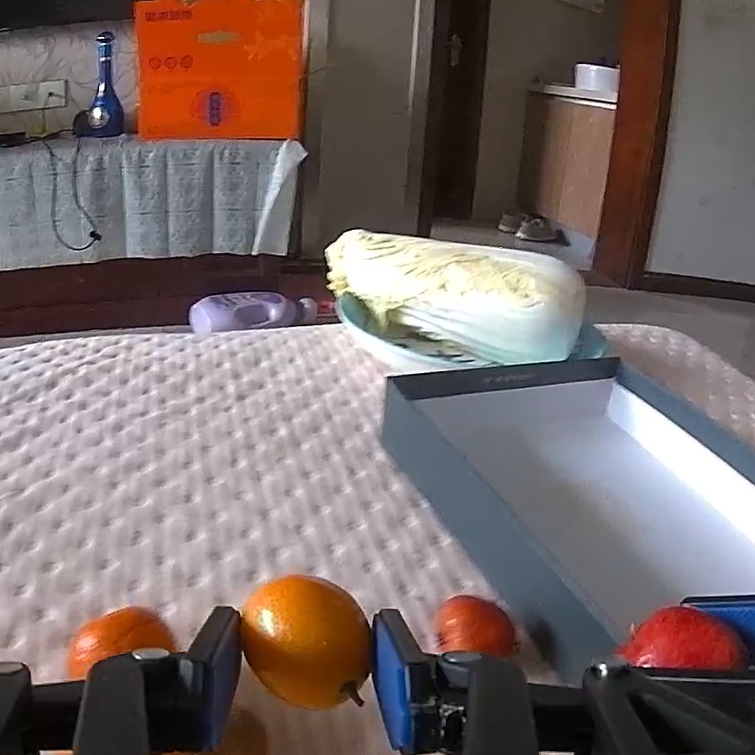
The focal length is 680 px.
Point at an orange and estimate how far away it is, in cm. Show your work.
Position in the image: (306, 632)
Edges: (306, 576), (306, 707)
Size in pixels = 707 - 576 = 131 px
True size ~ 3.0 cm
Distance = focal length * true size / size in pixels = 680 * 3.0 / 131 = 15.6 cm
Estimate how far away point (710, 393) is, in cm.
47.7
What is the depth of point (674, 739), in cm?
7.8
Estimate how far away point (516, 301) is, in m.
0.43
